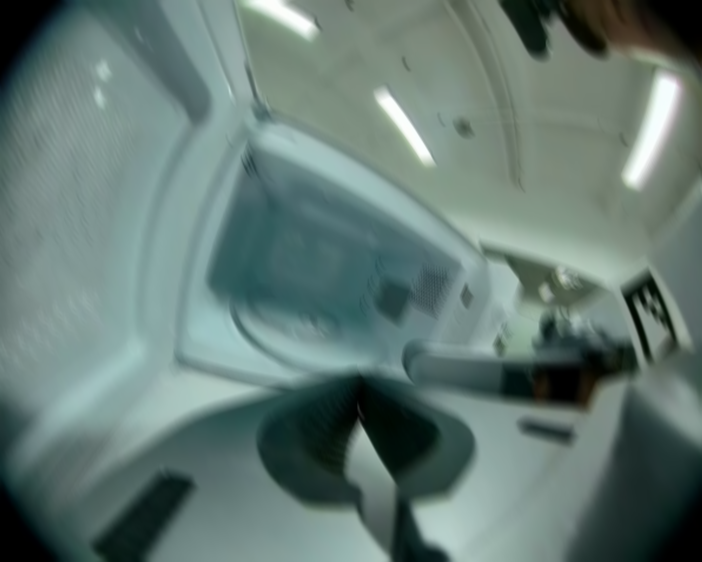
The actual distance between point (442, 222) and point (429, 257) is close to 8.4 centimeters.
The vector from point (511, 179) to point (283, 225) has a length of 350.8 centimeters.
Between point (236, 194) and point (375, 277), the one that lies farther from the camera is point (375, 277).
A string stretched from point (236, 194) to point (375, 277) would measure 33.2 centimeters.
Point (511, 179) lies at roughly 199.3 centimeters from the camera.
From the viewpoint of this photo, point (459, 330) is 23.4 centimeters away.
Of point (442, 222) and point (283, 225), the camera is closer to point (442, 222).
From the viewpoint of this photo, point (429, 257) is 26.2 centimeters away.
